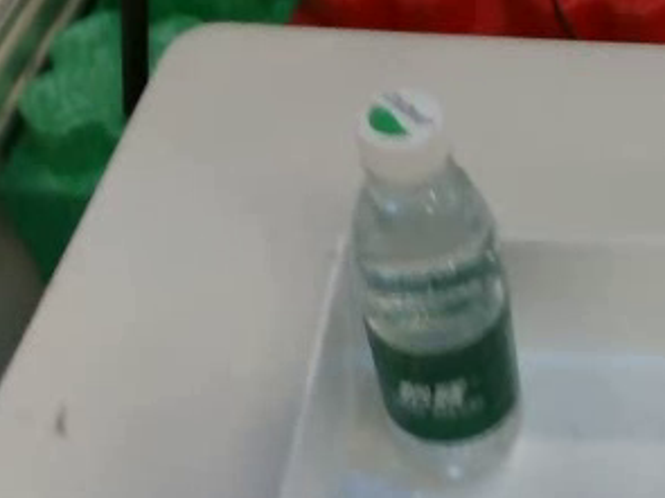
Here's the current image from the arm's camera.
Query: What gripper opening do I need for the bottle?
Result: roughly 6 cm
